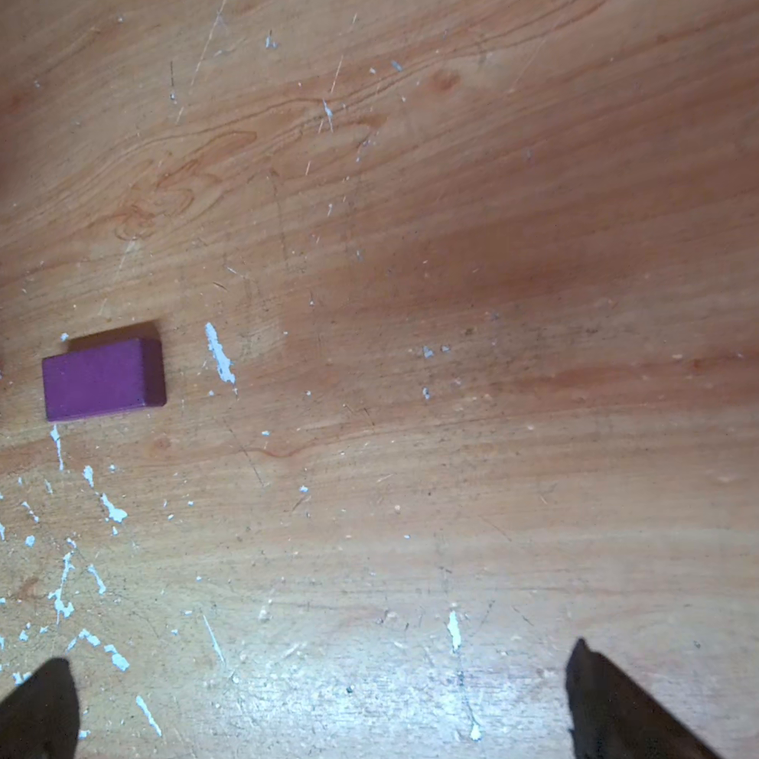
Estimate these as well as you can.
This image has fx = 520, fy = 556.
If you ran np.fliplr on the photo, which side would the purple block at pixel (x=102, y=380) appear on, right or left? Right.
Starting from the middle of the photo, should the arm slide left or right to touch the purple block at pixel (x=102, y=380)? Left.
